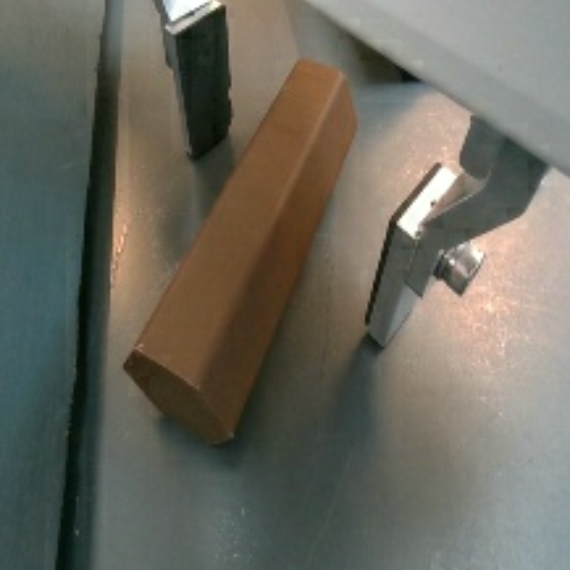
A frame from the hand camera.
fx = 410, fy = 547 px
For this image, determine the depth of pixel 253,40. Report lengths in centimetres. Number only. 20.5
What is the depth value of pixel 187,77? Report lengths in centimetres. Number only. 15.5
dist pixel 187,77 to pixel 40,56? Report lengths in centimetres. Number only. 5.5
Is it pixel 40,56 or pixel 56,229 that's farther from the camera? pixel 40,56
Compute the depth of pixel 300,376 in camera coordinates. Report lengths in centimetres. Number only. 12.5
